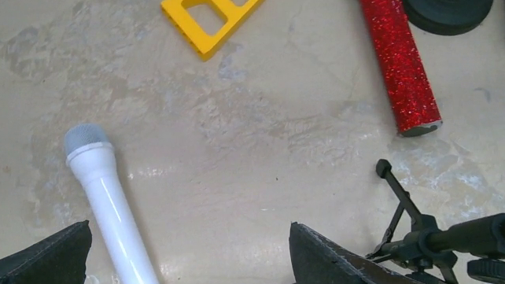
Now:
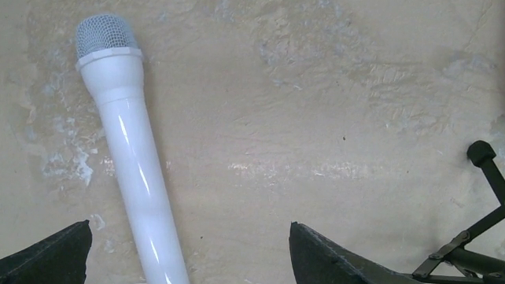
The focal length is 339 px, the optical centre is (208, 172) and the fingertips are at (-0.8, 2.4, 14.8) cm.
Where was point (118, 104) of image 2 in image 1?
[97, 181]
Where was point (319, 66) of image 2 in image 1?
[246, 131]
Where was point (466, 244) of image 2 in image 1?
[390, 238]
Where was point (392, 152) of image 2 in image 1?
[317, 181]
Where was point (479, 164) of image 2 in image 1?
[384, 176]
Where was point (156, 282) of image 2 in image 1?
out of view
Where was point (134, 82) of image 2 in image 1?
[108, 165]
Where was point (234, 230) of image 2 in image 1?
[205, 268]
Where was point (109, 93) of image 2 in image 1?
[90, 175]
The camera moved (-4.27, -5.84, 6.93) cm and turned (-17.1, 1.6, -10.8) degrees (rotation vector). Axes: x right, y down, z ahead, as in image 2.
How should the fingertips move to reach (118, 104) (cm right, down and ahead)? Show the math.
In image 1: (97, 181)
Lens distortion: small
With the camera's turn undone = (97, 181) rotated by (17.1, -1.6, 10.8) degrees = (91, 54)
Disparity in y = 54 − 104 = -50 px
Pixels from centre = 54 − 172 = -118 px
Depth = (focal length × move down − pixels from centre × move ahead) / disparity = (339 × (-5.84) − (-118) × 6.93) / (-50) = (-1979.76 − (-817.74)) / (-50) = -1162.02 / (-50) = 23.2 cm
Right of the camera = (x − centre x) × depth / focal length = (118 − 208) × 23.2 / 339 = -6.2 cm
Down from the camera = (y − centre y) × depth / focal length = (104 − 172) × 23.2 / 339 = -4.7 cm
From the fingertips = (right, down, depth) − fingertips = (-6.2, -4.7, 23.2) − (-0.8, 2.4, 14.8) = (-5.4, -7.1, 8.4) cm
Would the fingertips close on that exact spot? no
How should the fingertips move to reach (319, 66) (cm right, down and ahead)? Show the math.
In image 1: (246, 131)
Lens distortion: small
With the camera's turn undone = (246, 131) rotated by (17.1, -1.6, 10.8) degrees = (257, 30)
Disparity in x = 257 − 319 = -62 px
Pixels from centre = 257 − 208 = 49 px
Depth = (focal length × move right − pixels from centre × move ahead) / disparity = (339 × (-4.27) − 49 × 6.93) / (-62) = (-1447.53 − 339.57) / (-62) = -1787.1 / (-62) = 28.8 cm
Right of the camera ≈ 9.6 cm
Down from the camera ≈ -9.1 cm
From the fingertips = (right, down, depth) − fingertips = (9.6, -9.1, 28.8) − (-0.8, 2.4, 14.8) = (10.4, -11.5, 14.0) cm
Would the fingertips close on that exact spot? no
